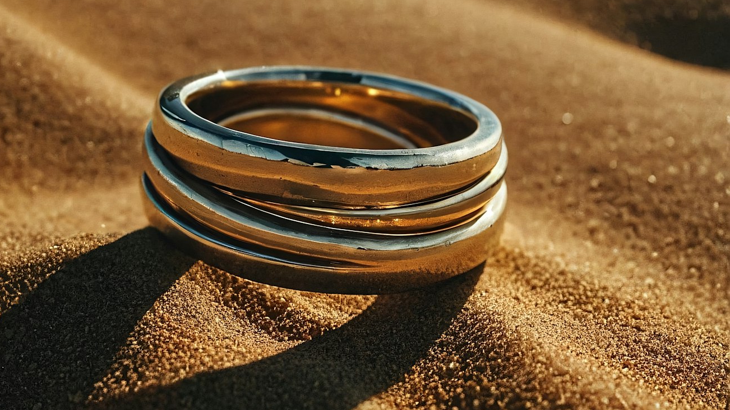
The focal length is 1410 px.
Q1. How far does the stacked ring at (x=324, y=177) lie from the point of view of this shot (inches)?
A1. 3.3

Q2. How long is the stacked ring at (x=324, y=177) (inches)?
A2. 0.9

